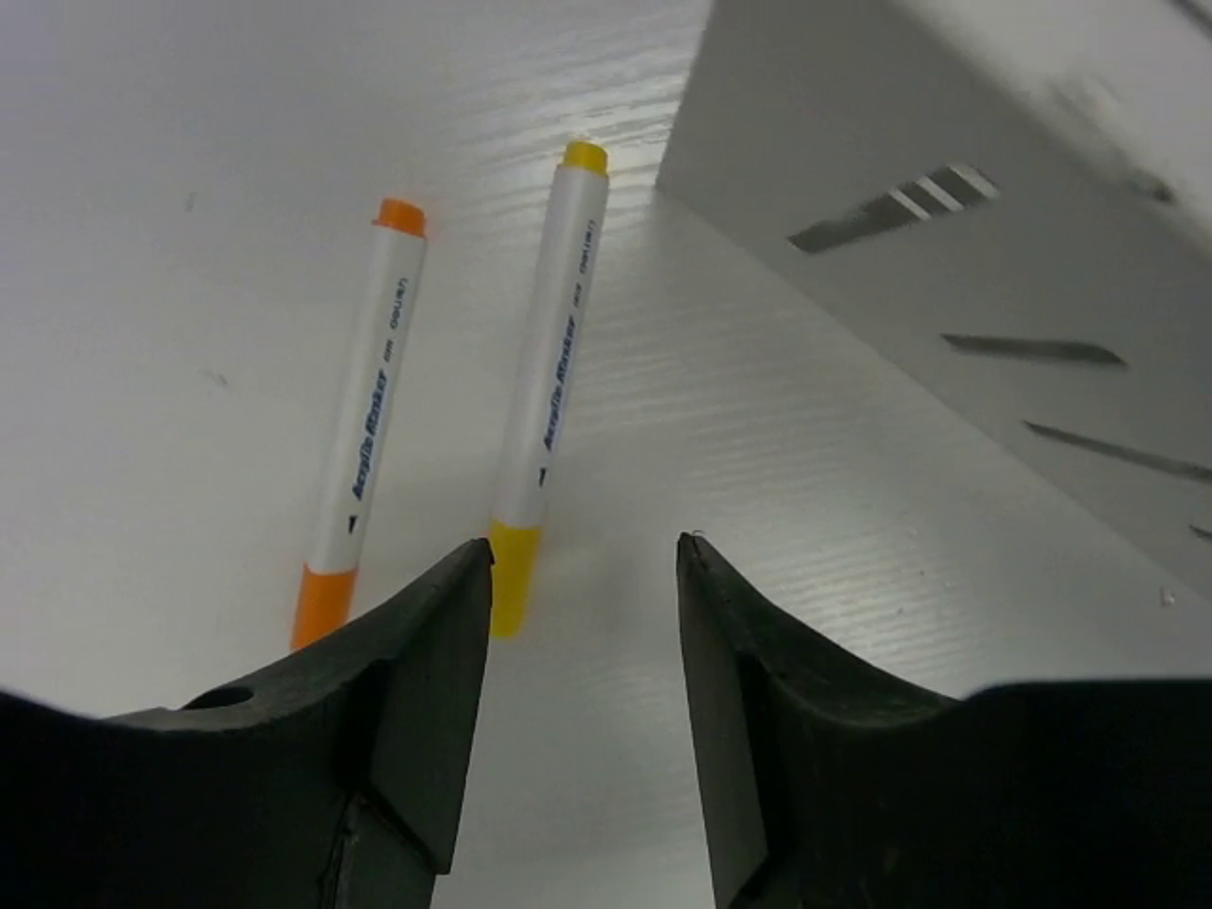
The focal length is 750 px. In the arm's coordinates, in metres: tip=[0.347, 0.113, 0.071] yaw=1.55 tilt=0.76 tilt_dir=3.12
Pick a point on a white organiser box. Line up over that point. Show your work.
White organiser box: at (987, 197)
Where the gripper would land: (591, 512)
Error right in the picture ≈ 0.048 m
Error up in the picture ≈ 0.054 m
Picture right, in the arm's axes = (cos(yaw), sin(yaw)) = (cos(1.55), sin(1.55)) = (0.021, 1.000)
Picture up, in the arm's axes = (-sin(yaw), cos(yaw)) = (-1.000, 0.021)
Move = error right × picture right + error up × picture up = 0.048 × (0.021, 1.000) + 0.054 × (-1.000, 0.021) = (-0.053, 0.049) m
Goal = tip + move = (0.347, 0.113) + (-0.053, 0.049) = (0.294, 0.162) m
Length of the move = √((-0.053)² + 0.049²) = 0.072 m
Lined up to begin with (within 0.02 m)? 0.072 ≥ 0.02, so no
